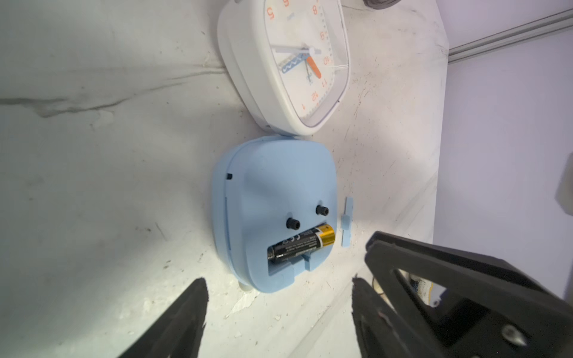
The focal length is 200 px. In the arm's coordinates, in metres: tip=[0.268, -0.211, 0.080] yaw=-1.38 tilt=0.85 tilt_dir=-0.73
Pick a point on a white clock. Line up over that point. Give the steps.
White clock: at (283, 42)
Where the gripper would land: (254, 273)
Offset right in the picture: about 0.020 m
Offset up in the picture: about 0.128 m
Picture right, in the arm's axes = (cos(yaw), sin(yaw)) = (cos(-1.38), sin(-1.38)) = (0.190, -0.982)
Picture up, in the arm's axes = (-sin(yaw), cos(yaw)) = (0.982, 0.190)
Move = offset right * picture right + offset up * picture up = 0.020 * (0.190, -0.982) + 0.128 * (0.982, 0.190) = (0.129, 0.005) m
Goal = tip + move = (0.268, -0.211) + (0.129, 0.005) = (0.397, -0.206) m
Distance to move = sqrt(0.129^2 + 0.005^2) = 0.129 m
Lined up already (within 0.02 m)? 0.129 >= 0.02, so no
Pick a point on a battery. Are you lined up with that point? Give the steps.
Battery: at (317, 237)
Where the gripper would land: (254, 273)
Offset right in the picture: about 0.048 m
Offset up in the picture: about 0.010 m
Picture right, in the arm's axes = (cos(yaw), sin(yaw)) = (cos(-1.38), sin(-1.38)) = (0.190, -0.982)
Picture up, in the arm's axes = (-sin(yaw), cos(yaw)) = (0.982, 0.190)
Move = offset right * picture right + offset up * picture up = 0.048 * (0.190, -0.982) + 0.010 * (0.982, 0.190) = (0.019, -0.045) m
Goal = tip + move = (0.268, -0.211) + (0.019, -0.045) = (0.287, -0.256) m
Distance to move = sqrt(0.019^2 + (-0.045)^2) = 0.049 m
Lined up (within 0.02 m)? 0.049 >= 0.02, so no
